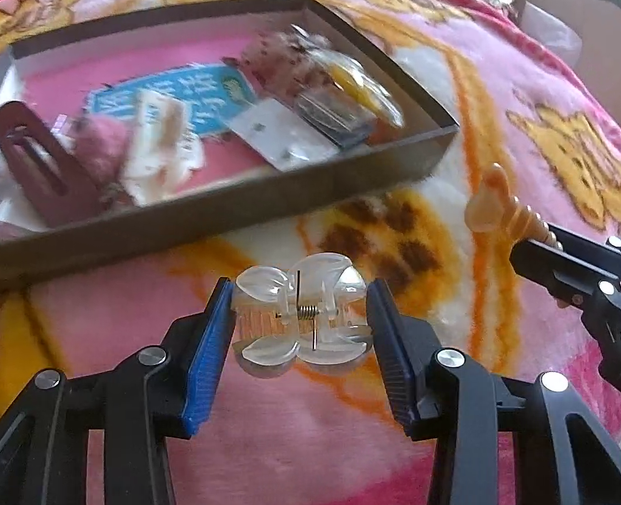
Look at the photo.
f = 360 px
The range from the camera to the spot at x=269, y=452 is 5 inches.
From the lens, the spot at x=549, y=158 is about 11 inches away.
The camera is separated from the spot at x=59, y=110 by 8 inches.
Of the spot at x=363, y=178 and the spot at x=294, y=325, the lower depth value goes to the spot at x=294, y=325.
